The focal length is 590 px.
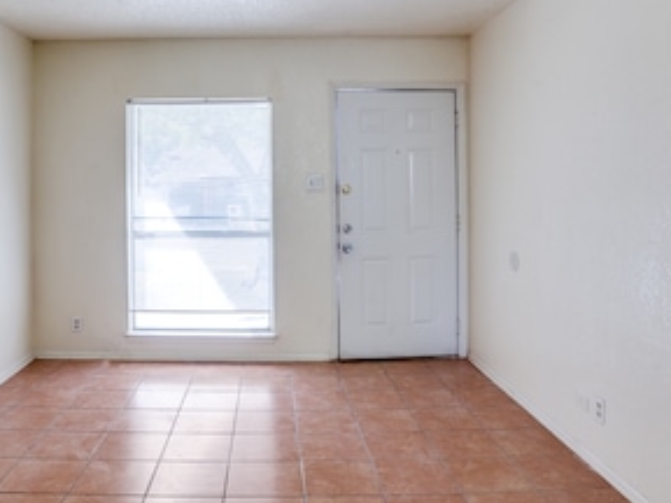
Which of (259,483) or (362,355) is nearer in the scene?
(259,483)

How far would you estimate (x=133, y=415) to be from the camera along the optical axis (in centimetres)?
342

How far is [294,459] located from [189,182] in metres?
2.29

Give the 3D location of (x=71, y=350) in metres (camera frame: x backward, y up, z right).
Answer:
(-4.37, -0.74, -2.05)

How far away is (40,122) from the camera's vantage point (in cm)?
414

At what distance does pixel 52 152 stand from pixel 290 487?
3.01 metres

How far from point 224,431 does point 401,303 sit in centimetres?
185

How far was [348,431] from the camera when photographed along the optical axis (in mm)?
3357

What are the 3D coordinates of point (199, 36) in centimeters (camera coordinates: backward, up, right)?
(-413, 162, -103)

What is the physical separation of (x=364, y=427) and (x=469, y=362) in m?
1.49

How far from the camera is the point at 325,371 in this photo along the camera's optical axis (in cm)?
438

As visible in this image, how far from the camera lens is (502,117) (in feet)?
13.0

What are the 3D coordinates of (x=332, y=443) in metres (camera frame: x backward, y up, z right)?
(-3.21, -0.97, -0.05)

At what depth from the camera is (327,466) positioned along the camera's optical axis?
296 cm

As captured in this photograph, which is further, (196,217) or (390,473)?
(196,217)

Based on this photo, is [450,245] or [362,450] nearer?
[362,450]

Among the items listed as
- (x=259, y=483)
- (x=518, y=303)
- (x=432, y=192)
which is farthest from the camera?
(x=432, y=192)

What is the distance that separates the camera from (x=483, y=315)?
4.44 metres

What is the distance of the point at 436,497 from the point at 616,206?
1.48 metres

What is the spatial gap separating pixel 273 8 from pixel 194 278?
2.14 meters

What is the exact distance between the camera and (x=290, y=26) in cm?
396

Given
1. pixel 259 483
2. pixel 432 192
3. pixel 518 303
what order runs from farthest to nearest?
pixel 432 192 > pixel 518 303 > pixel 259 483

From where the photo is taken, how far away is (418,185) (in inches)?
178
